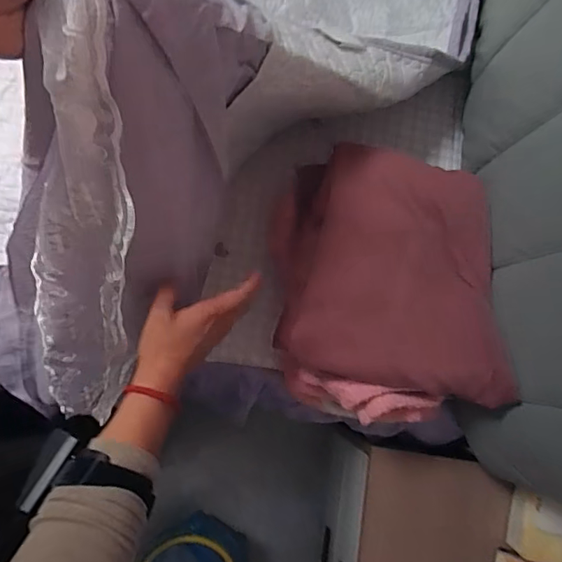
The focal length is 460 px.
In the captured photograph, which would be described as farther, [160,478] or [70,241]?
[160,478]

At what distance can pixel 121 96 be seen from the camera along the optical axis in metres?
0.329

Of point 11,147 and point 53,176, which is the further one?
point 11,147

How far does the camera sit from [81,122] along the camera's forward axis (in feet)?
1.082

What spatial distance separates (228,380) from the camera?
27.99 inches

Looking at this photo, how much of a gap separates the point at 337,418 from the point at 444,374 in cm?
22.6

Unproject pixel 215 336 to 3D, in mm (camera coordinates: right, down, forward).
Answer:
(-70, 59, 496)

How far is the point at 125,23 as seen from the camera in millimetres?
307

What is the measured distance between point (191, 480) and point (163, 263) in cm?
112.9

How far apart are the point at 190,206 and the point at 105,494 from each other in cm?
26.4

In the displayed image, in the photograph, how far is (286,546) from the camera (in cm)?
115.0

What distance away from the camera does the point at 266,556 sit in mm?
1140

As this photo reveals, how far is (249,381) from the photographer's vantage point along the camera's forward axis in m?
0.702

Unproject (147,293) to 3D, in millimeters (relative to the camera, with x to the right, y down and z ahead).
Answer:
(-138, 13, 482)

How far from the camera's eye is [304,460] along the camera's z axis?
138.1 centimetres

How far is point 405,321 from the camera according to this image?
21.07 inches

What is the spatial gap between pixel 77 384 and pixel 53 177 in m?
0.343

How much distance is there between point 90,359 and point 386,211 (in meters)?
0.418

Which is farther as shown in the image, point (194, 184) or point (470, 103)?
point (470, 103)

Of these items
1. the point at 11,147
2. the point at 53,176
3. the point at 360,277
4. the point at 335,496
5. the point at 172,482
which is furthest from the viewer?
the point at 172,482

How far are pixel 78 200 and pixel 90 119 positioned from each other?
0.270 ft

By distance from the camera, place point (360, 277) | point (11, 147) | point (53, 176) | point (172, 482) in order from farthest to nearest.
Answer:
1. point (172, 482)
2. point (11, 147)
3. point (360, 277)
4. point (53, 176)

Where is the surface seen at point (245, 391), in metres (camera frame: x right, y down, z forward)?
(-0.054, 0.169, 0.715)
